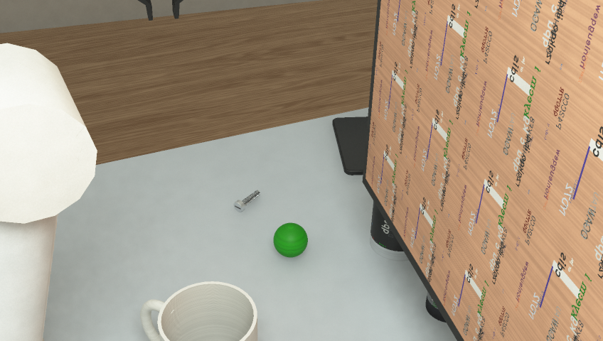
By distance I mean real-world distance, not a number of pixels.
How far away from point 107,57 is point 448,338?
265.3 cm

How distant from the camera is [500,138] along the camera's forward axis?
0.437 m

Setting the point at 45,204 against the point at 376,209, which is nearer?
the point at 45,204

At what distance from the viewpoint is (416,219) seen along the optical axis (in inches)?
23.25

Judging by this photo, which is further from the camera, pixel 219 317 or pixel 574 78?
pixel 219 317

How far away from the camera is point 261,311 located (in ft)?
2.383

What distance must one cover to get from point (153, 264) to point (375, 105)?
323 millimetres

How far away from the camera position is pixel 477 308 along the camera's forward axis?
50.2 cm

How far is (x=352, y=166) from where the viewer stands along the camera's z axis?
0.936m

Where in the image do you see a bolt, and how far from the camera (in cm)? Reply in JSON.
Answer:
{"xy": [247, 200], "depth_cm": 86.6}

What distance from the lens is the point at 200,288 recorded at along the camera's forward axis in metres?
0.625

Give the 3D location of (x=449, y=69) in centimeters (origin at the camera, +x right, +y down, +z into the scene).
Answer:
(10.6, -7.2, 49.1)

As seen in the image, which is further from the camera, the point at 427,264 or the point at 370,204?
the point at 370,204

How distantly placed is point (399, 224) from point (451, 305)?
107mm

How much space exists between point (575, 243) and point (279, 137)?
665mm

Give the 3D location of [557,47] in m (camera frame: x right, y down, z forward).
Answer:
(0.137, -0.065, 0.366)

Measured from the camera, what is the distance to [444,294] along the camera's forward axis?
555 mm

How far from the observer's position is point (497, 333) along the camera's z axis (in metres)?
0.478
